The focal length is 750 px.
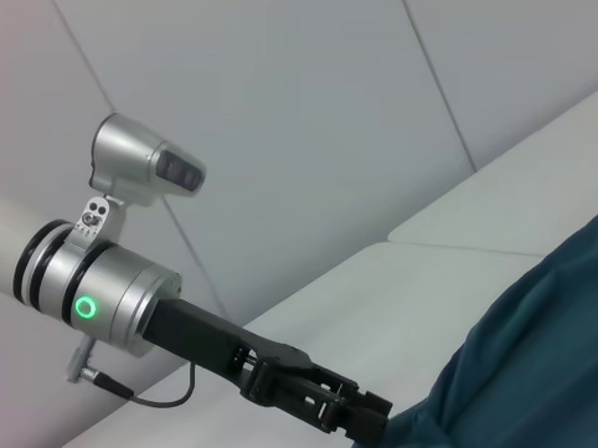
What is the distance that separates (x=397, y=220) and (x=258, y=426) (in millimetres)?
435

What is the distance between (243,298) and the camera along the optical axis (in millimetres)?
937

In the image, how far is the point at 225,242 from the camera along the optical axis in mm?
921

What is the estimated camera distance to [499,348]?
561 millimetres

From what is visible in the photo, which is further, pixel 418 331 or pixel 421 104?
pixel 421 104

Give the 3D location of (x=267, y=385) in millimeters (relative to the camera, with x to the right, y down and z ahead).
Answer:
(-20, 103, 480)

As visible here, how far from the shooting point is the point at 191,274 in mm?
910

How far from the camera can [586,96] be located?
1.114 meters

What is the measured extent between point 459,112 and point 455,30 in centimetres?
10.9

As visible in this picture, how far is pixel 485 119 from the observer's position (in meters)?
1.050

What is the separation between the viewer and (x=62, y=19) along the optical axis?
0.829 m

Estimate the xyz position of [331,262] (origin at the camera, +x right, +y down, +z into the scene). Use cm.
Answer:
(4.3, 5.0, 97.9)

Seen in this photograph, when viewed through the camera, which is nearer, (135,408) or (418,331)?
(418,331)

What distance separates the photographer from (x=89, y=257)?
508mm

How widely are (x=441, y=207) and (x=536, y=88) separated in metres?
0.257

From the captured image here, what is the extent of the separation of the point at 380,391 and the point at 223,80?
1.497ft

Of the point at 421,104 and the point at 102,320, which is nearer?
the point at 102,320

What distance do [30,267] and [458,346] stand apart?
33.2cm

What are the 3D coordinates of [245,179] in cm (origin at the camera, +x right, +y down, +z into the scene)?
(-6.6, -5.5, 92.3)

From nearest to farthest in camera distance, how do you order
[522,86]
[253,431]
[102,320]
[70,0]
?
[102,320], [253,431], [70,0], [522,86]

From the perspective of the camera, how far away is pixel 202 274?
915 millimetres

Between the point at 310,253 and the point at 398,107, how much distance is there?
8.97 inches

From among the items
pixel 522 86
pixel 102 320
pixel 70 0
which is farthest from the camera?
pixel 522 86
